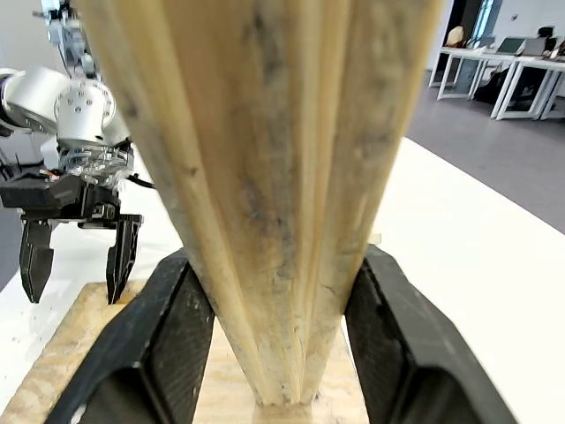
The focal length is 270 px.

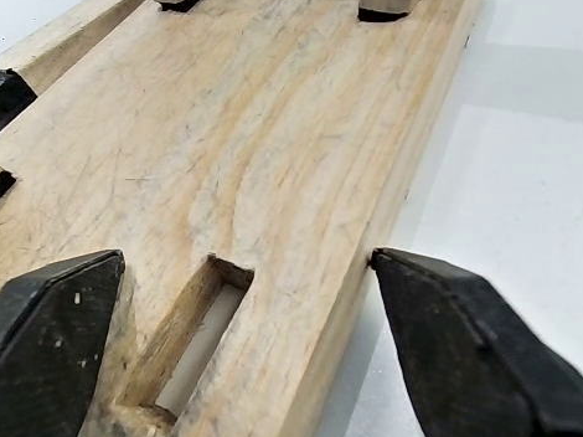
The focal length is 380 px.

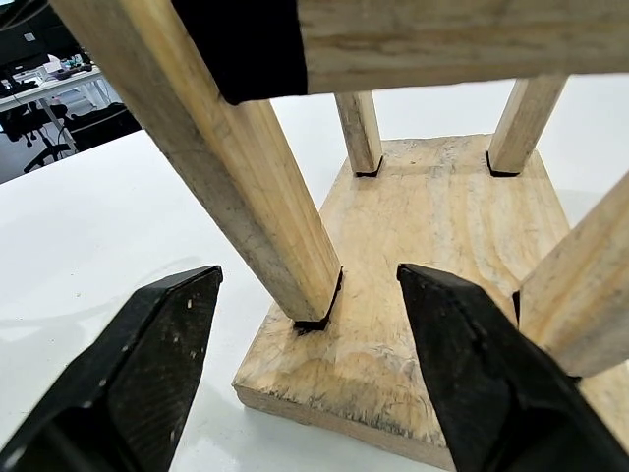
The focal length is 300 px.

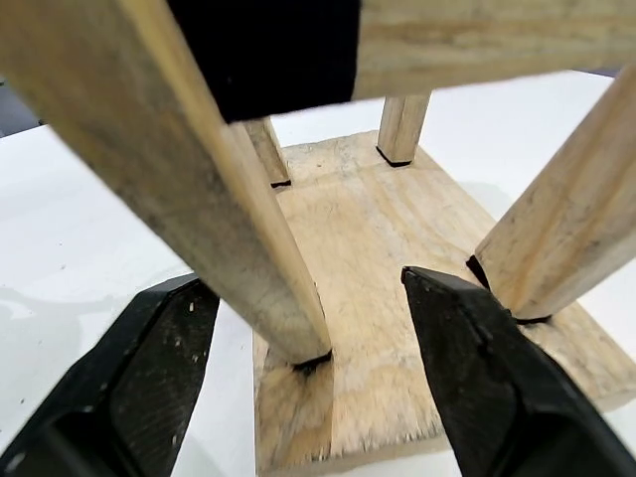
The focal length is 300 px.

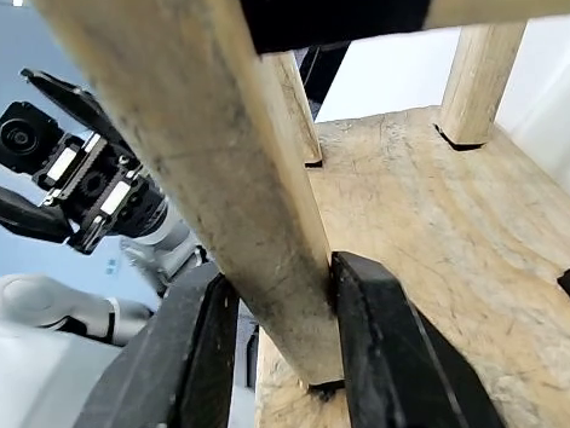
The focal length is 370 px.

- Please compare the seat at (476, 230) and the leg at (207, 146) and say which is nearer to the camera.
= leg
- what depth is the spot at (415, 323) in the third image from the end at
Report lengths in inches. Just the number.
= 3.5
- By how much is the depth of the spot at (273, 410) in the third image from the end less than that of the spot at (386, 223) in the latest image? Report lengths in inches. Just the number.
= 1.5
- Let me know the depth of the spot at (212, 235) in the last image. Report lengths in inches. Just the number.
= 2.7
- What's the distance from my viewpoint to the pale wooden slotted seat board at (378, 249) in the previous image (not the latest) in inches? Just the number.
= 6.3
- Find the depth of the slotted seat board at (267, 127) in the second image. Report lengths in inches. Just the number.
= 4.7
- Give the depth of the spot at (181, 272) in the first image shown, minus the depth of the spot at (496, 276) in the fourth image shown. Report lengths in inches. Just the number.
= -2.3
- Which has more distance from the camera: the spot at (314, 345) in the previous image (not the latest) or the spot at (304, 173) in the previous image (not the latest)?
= spot at (304, 173) in the previous image (not the latest)
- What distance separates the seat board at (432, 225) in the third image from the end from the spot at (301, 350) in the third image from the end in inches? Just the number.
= 3.9
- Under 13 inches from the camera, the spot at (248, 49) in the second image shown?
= yes
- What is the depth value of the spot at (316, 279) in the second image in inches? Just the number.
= 3.4
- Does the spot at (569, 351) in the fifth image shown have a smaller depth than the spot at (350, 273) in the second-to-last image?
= yes
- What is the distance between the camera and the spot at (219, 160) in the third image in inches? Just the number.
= 2.7
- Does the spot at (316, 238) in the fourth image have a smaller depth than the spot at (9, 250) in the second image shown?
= no
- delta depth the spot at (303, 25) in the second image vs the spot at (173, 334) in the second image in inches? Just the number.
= 2.3
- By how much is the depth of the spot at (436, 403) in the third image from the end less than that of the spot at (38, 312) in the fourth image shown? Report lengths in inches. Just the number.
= 4.7
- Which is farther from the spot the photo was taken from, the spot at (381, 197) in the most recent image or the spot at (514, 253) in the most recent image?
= spot at (381, 197) in the most recent image
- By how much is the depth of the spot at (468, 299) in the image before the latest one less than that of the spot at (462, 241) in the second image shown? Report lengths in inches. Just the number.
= 2.3
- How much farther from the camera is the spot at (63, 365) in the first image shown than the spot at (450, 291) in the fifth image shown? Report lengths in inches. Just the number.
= 2.8
